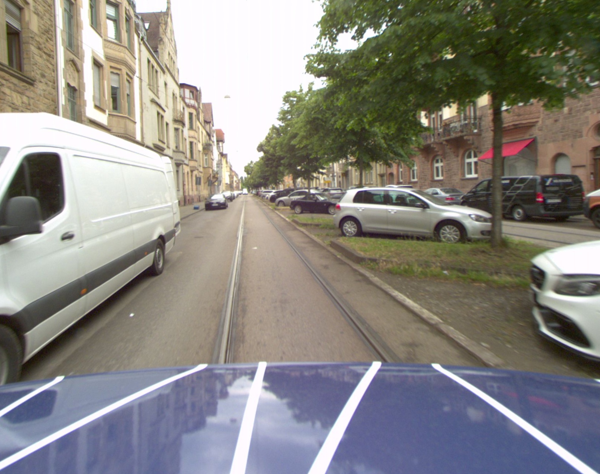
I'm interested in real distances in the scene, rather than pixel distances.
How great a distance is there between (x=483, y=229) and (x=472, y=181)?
17.9 metres

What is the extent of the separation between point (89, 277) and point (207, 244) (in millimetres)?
7093

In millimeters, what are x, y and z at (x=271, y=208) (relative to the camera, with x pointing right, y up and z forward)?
(-2417, 2435, 27767)

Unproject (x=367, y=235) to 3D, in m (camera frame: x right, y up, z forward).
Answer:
(1.81, 0.07, 9.67)

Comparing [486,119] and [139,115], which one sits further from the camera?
[486,119]

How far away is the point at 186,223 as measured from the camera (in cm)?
1882

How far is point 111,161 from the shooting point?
15.4 feet

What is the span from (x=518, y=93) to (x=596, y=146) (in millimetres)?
14603

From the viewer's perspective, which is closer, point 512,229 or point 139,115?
point 512,229

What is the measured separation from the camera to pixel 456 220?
8461mm

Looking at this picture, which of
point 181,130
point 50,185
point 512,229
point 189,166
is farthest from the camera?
point 189,166

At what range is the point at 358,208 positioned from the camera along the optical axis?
989cm

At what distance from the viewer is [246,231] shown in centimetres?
1369

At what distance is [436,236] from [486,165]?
17.0m

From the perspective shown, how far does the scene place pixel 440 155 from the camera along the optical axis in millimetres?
27595

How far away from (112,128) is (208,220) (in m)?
7.16

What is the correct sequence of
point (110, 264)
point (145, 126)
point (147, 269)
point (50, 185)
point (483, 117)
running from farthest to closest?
point (483, 117), point (145, 126), point (147, 269), point (110, 264), point (50, 185)

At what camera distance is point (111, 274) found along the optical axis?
4.34 m

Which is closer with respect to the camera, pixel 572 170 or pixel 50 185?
pixel 50 185

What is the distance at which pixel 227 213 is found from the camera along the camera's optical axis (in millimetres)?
24559

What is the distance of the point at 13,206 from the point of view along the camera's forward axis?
253 cm

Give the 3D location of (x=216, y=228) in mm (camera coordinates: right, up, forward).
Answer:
(-3853, 386, 15137)

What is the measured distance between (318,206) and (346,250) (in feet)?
36.3
